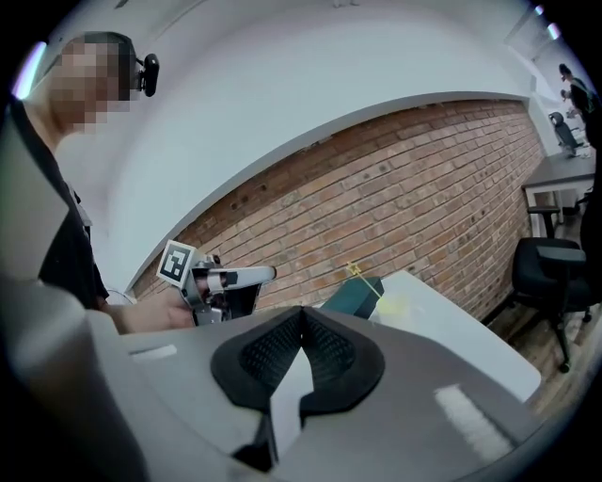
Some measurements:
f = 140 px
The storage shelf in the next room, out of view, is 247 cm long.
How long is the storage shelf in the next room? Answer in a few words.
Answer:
247 cm long
I need to know which is nearer the camera, the spot at column 264, row 352 or the spot at column 265, row 178. Tell me briefly.
Answer:
That would be the spot at column 264, row 352.
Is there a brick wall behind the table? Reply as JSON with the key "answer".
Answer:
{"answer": "yes"}
Looking at this photo, what's the depth of the spot at column 293, row 161? Tell me briefly.
Answer:
Roughly 62.5 cm.
Which of the spot at column 398, row 306 or the spot at column 213, row 147 is the shorter distance from the camera? Tell me briefly.
Answer:
The spot at column 398, row 306 is closer.
Camera-to-spot at column 303, row 303 range? Tell me briefly.
Answer:
Maybe 67.2 cm.
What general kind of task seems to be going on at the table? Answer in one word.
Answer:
Manipulation
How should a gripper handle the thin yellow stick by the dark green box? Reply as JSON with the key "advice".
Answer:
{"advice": "Close gently on the thin stem and lift slowly so it does not bend or snap."}
